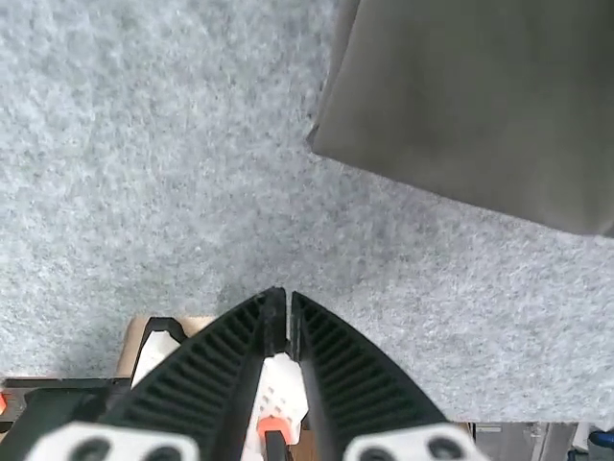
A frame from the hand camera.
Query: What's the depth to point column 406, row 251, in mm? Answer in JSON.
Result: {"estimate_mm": 207}
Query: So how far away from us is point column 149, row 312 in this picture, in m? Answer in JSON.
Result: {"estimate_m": 0.241}
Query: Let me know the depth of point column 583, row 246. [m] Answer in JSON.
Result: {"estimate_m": 0.198}
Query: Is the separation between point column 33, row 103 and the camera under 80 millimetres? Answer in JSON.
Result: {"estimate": false}
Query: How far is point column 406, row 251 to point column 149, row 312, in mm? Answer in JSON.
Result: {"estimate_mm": 145}
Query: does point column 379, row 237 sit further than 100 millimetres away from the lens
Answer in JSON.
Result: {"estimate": true}
